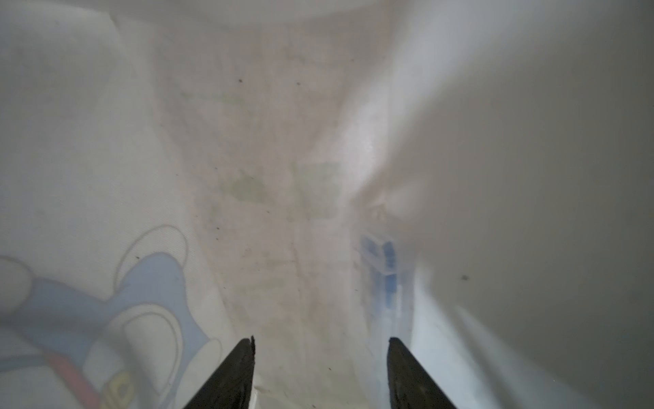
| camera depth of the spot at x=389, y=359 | 9.0cm |
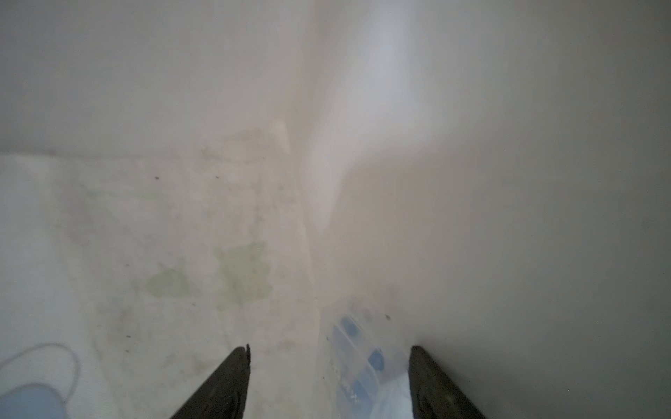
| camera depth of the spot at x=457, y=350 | 8.3cm |
